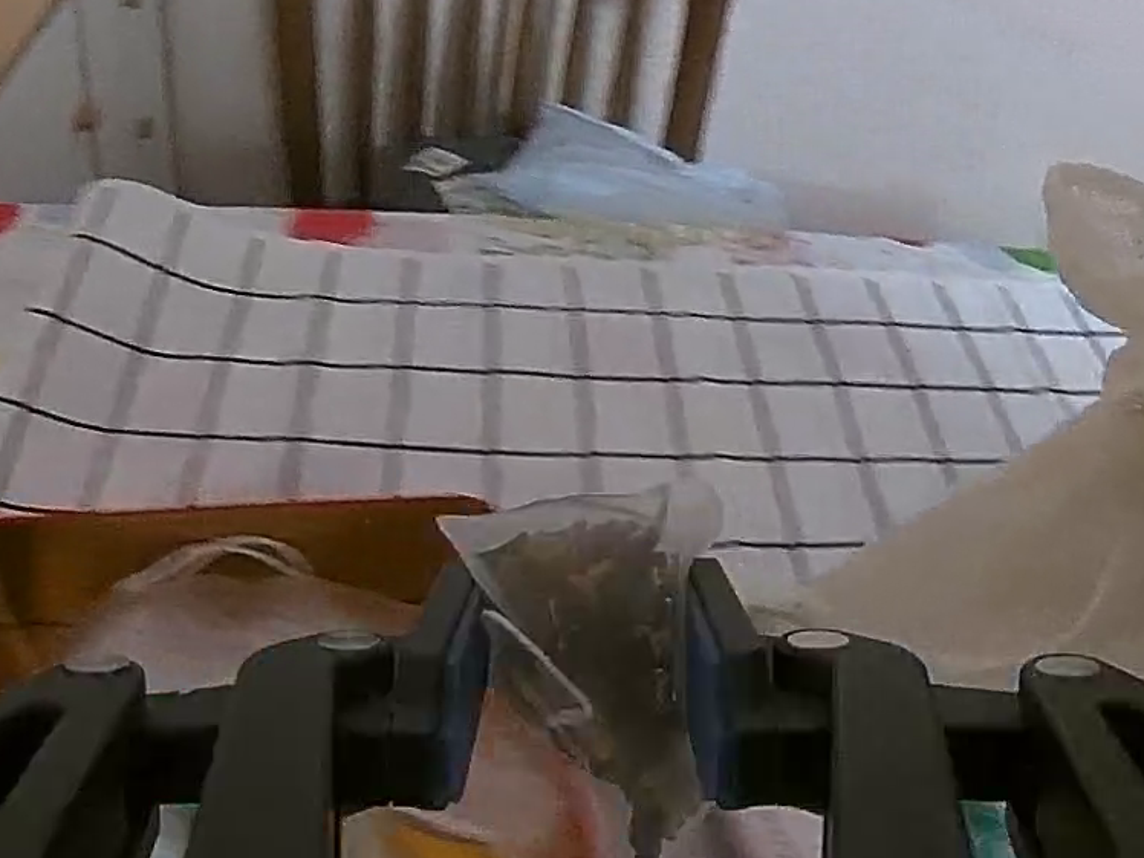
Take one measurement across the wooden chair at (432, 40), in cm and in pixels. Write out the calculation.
Actual size ≈ 45.2 cm
Endpoints: (269, 40), (724, 40)
Size in pixels = 724 − 269 = 455 px
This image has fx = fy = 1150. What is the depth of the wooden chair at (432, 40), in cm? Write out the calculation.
Depth = focal length × actual size ÷ size in pixels = 1150 × 45.2 ÷ 455 = 114.2 cm
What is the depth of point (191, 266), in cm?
51.2
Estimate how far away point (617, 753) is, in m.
0.133
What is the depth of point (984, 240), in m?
1.440
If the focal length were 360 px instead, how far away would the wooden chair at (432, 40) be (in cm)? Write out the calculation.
Depth = focal length × actual size ÷ size in pixels = 360 × 45.2 ÷ 455 = 35.8 cm
